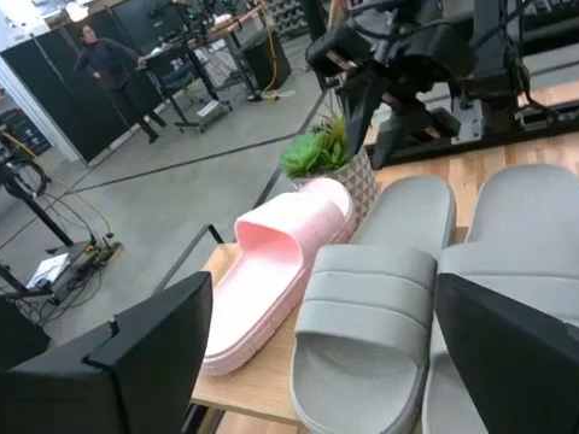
Behind the point at (479,324), at a greater camera distance, sits the point at (268,287), by 336mm.
The grey slides @ (321,300) has a depth from the camera of 289mm.
The depth of the point at (112,303) is 2416mm.
The estimated depth of the point at (144,200) from the camera is 3524mm.
When the point at (133,253) and the point at (348,273) are compared by distance to the camera, the closer is the point at (348,273).
The range from the camera to the point at (554,297) is 210mm.
The point at (479,324) lies at a distance from the point at (144,200) of about 3700mm.
